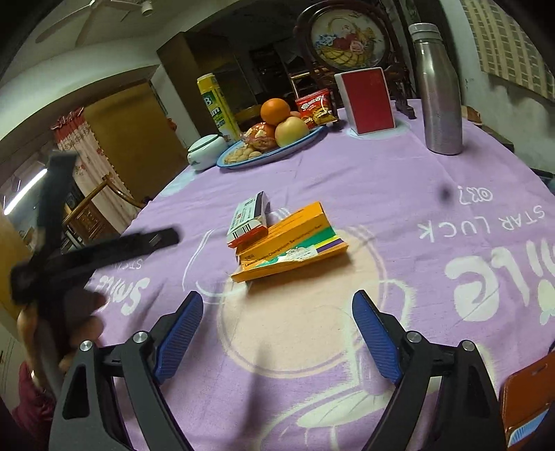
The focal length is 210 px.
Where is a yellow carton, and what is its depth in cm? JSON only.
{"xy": [303, 238], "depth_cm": 20.7}
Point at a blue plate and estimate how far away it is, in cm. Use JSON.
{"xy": [280, 152], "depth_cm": 42.6}
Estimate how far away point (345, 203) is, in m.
0.246
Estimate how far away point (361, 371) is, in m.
0.112
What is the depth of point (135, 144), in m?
1.715
